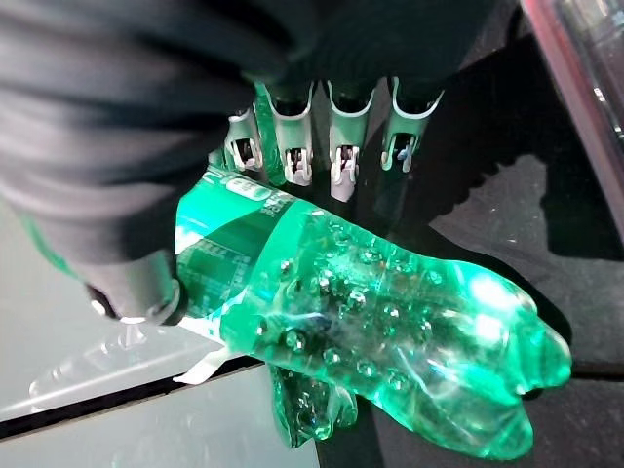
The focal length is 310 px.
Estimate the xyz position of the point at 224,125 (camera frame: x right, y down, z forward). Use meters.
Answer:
(-0.016, -0.028, 0.069)

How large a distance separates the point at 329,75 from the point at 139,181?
0.048 m

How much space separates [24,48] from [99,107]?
0.037 ft

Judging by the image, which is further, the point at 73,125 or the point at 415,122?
the point at 415,122

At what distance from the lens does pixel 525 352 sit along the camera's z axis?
0.120 metres

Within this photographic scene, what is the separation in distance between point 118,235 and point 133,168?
0.066 ft

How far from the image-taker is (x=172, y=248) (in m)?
0.091

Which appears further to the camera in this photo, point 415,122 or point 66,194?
point 415,122

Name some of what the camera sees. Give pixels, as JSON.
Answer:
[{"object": "dimpled green plastic bottle", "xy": [390, 332]}]

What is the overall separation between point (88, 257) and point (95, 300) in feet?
0.101

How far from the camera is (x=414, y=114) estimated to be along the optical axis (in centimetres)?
12.1

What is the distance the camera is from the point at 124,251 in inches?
3.11

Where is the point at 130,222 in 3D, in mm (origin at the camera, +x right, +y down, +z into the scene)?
(-39, -6, 71)

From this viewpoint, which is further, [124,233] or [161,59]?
[124,233]

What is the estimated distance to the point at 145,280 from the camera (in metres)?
0.092

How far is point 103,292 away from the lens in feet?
0.312

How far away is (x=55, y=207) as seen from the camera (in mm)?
65

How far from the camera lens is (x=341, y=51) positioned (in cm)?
6.2
